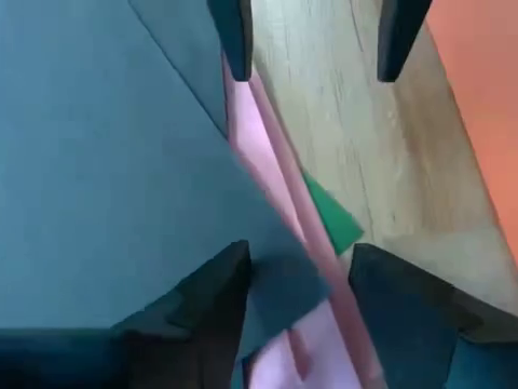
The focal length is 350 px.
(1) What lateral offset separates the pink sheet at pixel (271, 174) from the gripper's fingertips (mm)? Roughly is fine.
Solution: 9mm to the left.
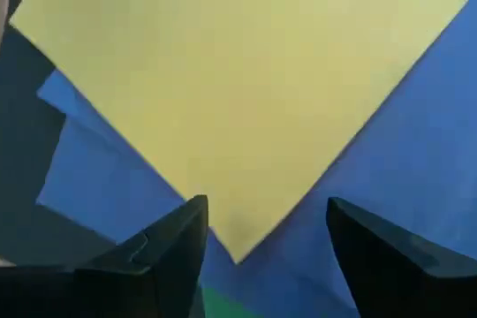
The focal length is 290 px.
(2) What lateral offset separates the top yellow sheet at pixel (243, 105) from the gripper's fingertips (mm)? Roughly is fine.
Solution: 11mm to the left.
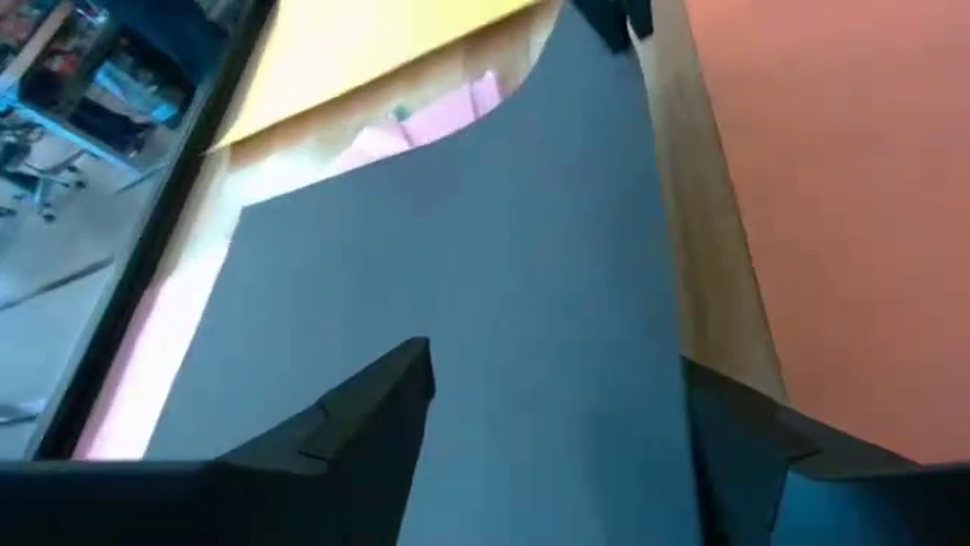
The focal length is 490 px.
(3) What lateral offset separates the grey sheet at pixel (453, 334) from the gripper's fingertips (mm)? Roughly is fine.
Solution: 24mm to the left.
